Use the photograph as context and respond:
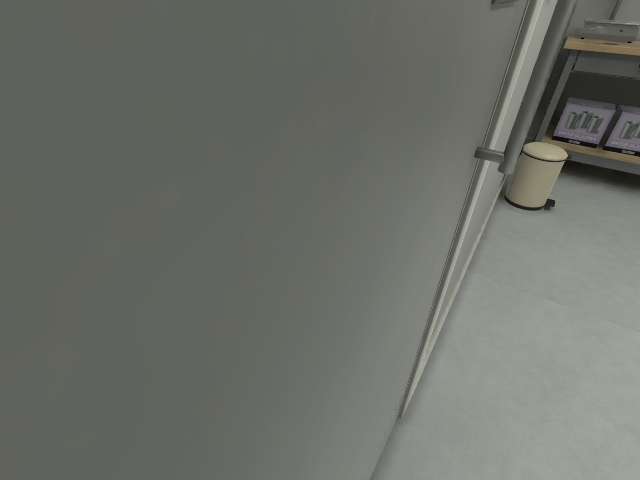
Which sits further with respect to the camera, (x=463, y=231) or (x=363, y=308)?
(x=463, y=231)

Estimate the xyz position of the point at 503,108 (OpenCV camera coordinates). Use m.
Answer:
(0.302, -0.216, 0.579)

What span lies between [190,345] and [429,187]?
0.284 m

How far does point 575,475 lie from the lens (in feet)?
3.437

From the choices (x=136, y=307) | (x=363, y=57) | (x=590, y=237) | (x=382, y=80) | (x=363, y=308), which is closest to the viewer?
(x=136, y=307)

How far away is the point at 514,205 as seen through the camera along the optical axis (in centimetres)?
231.8

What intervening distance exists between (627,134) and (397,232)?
3037mm

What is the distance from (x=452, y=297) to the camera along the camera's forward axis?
1500 millimetres

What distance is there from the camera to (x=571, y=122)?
254.9cm

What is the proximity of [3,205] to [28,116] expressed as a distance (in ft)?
0.046

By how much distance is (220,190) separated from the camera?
9.4 centimetres

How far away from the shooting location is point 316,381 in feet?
0.753

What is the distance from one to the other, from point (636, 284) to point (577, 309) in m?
0.437

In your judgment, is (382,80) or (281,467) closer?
(382,80)

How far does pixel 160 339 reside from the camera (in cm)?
9.3

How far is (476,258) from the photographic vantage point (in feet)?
6.136

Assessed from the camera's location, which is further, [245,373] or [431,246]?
[431,246]

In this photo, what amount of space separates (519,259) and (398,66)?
6.550 feet

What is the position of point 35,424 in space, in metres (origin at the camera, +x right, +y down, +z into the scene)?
(-0.057, 0.037, 0.071)

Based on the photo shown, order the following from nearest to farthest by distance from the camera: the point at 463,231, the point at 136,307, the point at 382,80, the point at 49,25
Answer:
the point at 49,25, the point at 136,307, the point at 382,80, the point at 463,231

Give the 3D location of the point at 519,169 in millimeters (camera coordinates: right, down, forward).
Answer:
(1264, -447, 2233)

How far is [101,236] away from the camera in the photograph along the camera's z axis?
69mm

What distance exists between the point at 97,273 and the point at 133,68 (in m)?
0.040
